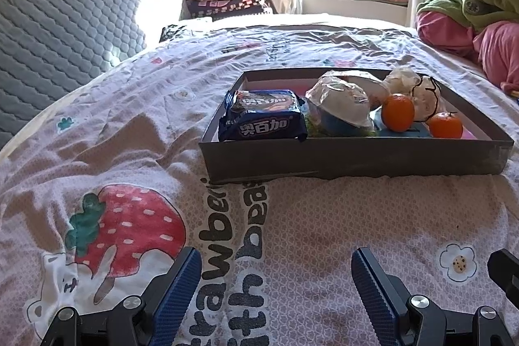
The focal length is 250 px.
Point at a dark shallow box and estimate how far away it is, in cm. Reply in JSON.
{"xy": [356, 158], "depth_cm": 18.5}
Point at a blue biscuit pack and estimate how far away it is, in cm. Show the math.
Location: (262, 117)
Edges: (222, 115), (303, 115)
Size in pixels = 303 - 222 = 81 px
Actual size ≈ 5.9 cm
Distance from the camera = focal length · actual size / size in pixels = 250 · 5.9 / 81 = 18.2 cm
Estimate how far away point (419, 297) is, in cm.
7.1
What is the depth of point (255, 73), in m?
0.362
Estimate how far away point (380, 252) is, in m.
0.146
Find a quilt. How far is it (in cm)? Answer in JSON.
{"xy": [324, 223], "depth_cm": 16.2}
